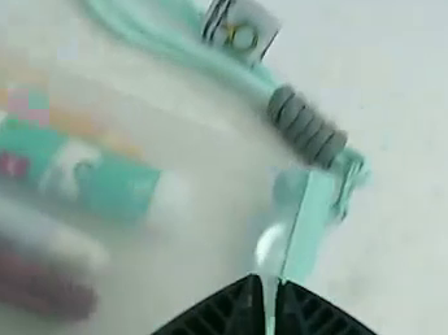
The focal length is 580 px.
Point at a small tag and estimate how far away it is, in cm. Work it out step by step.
Position in the image: (239, 25)
Edges: (208, 9), (272, 41)
Span in pixels = √((272 − 208)² + (41 − 9)²) = 72 px
Real span ≈ 3.1 cm
Depth = focal length × real span / span in pixels = 580 × 3.1 / 72 = 25.0 cm
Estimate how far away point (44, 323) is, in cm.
18.2
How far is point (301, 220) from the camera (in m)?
0.225
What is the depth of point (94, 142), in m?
0.218
